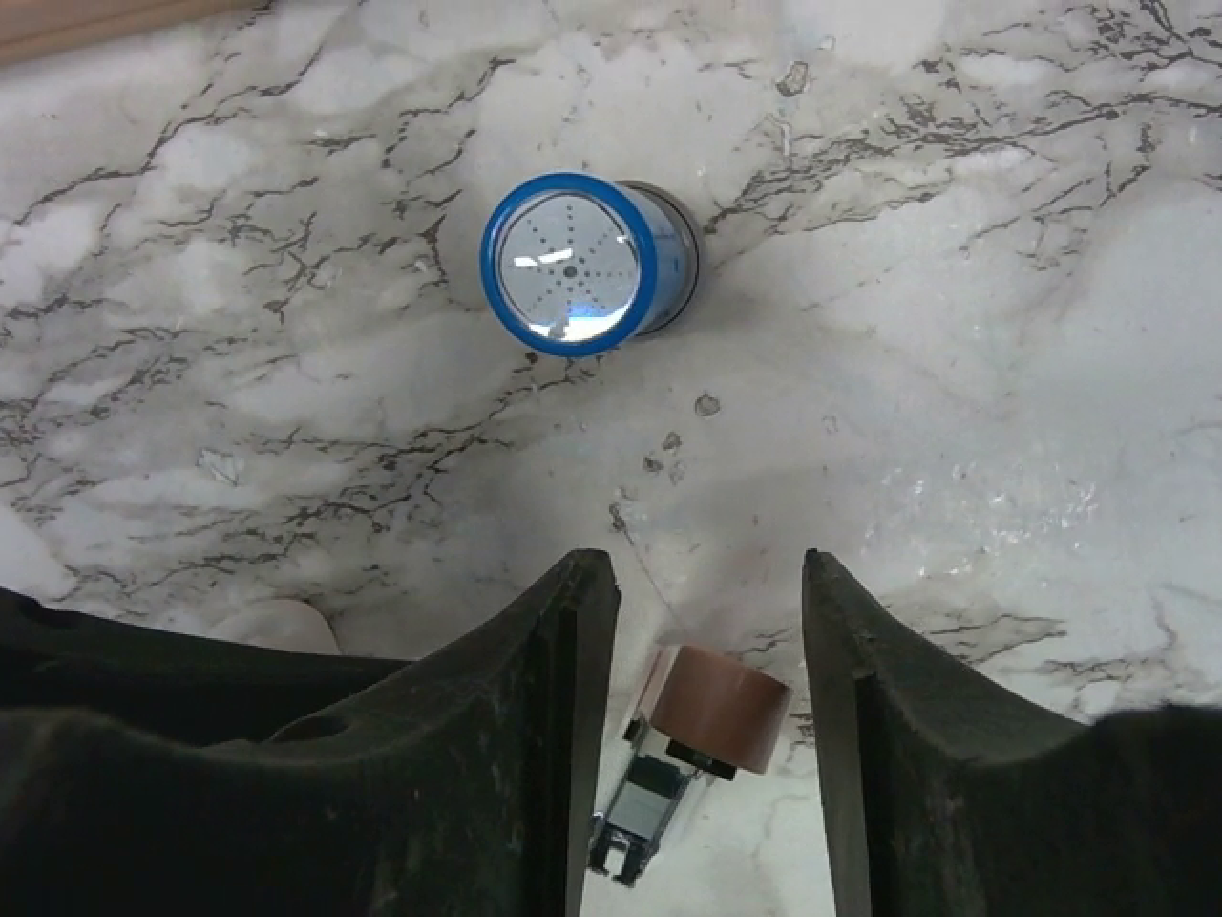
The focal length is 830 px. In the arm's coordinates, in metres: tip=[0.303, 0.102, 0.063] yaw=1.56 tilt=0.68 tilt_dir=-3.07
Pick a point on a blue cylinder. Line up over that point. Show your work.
Blue cylinder: at (590, 256)
Going straight down, the gripper lands at: (726, 503)
Error right in the picture ~ -0.015 m
Error up in the picture ~ 0.054 m
Picture right, in the arm's axes = (cos(yaw), sin(yaw)) = (cos(1.56), sin(1.56)) = (0.011, 1.000)
Picture up, in the arm's axes = (-sin(yaw), cos(yaw)) = (-1.000, 0.011)
Move = error right * picture right + error up * picture up = -0.015 * (0.011, 1.000) + 0.054 * (-1.000, 0.011) = (-0.054, -0.014) m
New position = tip + move = (0.303, 0.102) + (-0.054, -0.014) = (0.249, 0.088) m
Distance to move = sqrt((-0.054)**2 + (-0.014)**2) = 0.056 m
Lined up before the move (within 0.02 m)? 0.056 >= 0.02, so no
